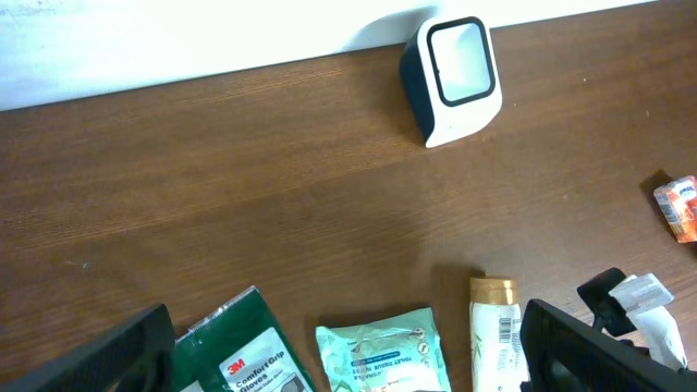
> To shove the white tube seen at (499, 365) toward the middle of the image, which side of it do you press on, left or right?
Right.
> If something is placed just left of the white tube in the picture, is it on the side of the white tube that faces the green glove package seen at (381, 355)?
Yes.
